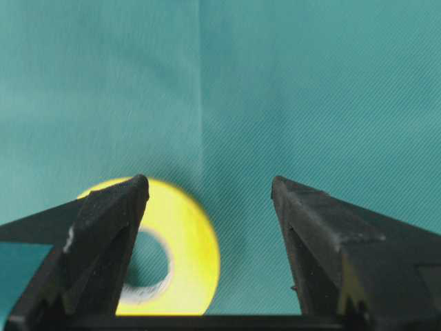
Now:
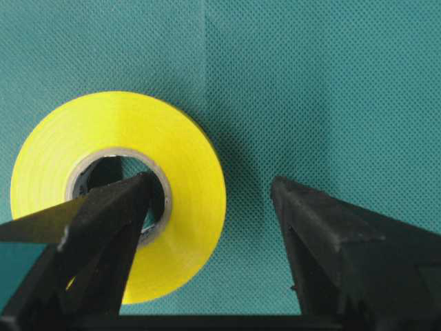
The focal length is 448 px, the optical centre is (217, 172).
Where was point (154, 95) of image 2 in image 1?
[161, 180]
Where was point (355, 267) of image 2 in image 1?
on the gripper
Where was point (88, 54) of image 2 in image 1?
[109, 147]
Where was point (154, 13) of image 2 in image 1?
[162, 116]
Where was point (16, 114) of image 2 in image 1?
[50, 195]
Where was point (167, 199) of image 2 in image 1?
[171, 265]
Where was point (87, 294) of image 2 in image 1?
on the gripper
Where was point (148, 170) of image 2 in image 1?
[156, 240]
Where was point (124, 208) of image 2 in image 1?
on the gripper
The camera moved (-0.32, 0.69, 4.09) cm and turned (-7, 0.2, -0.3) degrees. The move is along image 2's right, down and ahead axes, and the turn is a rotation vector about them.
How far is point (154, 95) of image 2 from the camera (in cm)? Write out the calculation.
Match in image 1: (161, 180)
Lens distortion: small
Corrected for the turn = (161, 180) rotated by (7, -0.2, 0.3) degrees = (159, 125)
Shift in y = 125 - 95 = 30 px
Pixels from centre = 125 - 172 = -47 px
Depth = (focal length · move down - pixels from centre · move ahead) / shift = (448 · 0.69 - (-47) · 4.09) / 30 = (309.12 - (-192.23)) / 30 = 501.35 / 30 = 16.7 cm
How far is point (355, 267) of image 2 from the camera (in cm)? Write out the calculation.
Match in image 1: it moves with the camera, so can't triangulate
Depth by eye ≈ 8.4 cm
